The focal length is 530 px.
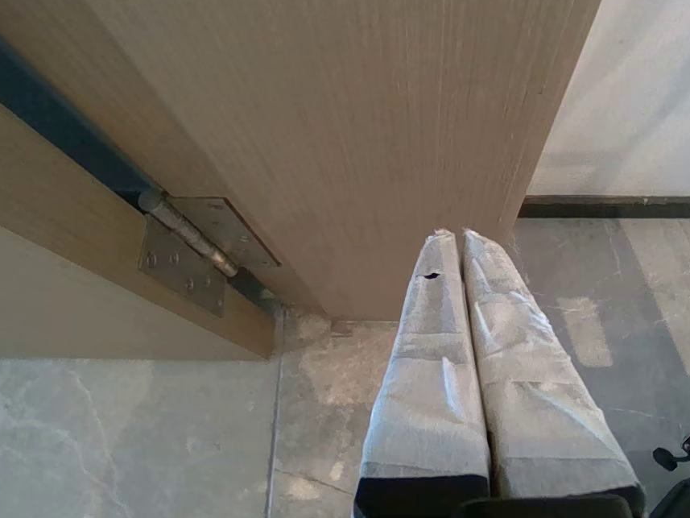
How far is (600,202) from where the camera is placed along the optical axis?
2.222 ft

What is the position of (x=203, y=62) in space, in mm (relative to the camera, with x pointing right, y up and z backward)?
(-59, 84, -237)

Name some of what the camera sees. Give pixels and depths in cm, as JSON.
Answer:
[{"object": "wood-grain door", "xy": [347, 124], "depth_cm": 27.1}]

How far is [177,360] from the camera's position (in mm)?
691

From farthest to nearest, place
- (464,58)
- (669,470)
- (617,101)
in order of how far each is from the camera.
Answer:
(669,470), (617,101), (464,58)

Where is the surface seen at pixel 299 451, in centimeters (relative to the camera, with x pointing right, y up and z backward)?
(-5.4, -23.5, -64.5)

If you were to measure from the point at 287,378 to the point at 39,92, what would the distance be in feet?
1.518

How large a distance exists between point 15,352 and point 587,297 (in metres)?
0.719

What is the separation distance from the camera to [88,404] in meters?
0.694

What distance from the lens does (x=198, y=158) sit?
0.323 meters

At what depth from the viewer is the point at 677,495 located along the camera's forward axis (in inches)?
15.53

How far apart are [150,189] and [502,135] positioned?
0.786 ft

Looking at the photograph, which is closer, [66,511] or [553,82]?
[553,82]

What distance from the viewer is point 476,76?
22.6 centimetres

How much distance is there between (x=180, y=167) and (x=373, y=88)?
0.151 metres

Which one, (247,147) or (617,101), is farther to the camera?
(617,101)

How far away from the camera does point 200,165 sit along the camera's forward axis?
1.089 ft

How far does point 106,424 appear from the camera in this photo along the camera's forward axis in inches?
26.78
